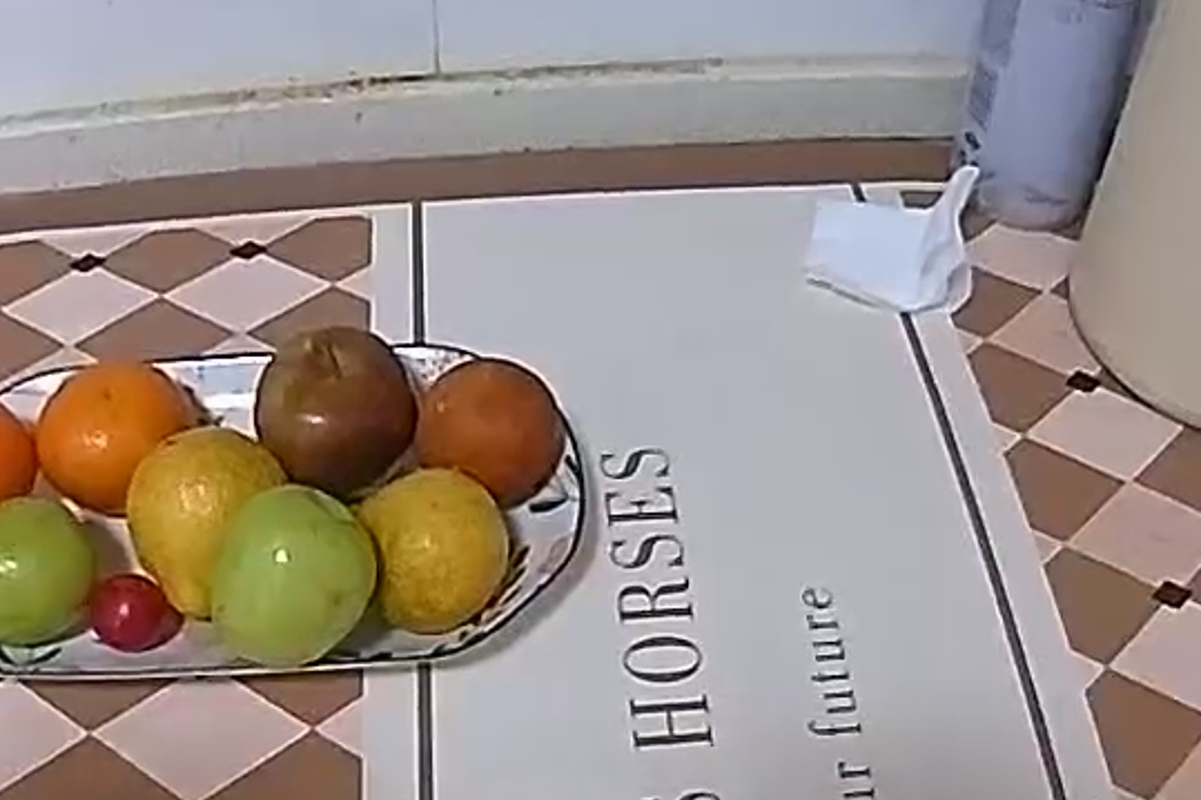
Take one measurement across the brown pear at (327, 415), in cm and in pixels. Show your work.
Physical span ≈ 6.1 cm
Endpoints: (274, 457), (401, 359)
Span in the image = √((401 - 274)² + (457 - 359)²) = 160 px
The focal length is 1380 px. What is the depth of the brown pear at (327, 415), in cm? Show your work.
Distance = focal length × physical span / span in the image = 1380 × 6.1 / 160 = 52.6 cm
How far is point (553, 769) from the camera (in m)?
0.475
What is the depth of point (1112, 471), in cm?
55.0
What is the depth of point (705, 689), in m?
0.493
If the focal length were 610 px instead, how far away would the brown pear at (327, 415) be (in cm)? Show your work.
Distance = focal length × physical span / span in the image = 610 × 6.1 / 160 = 23.3 cm
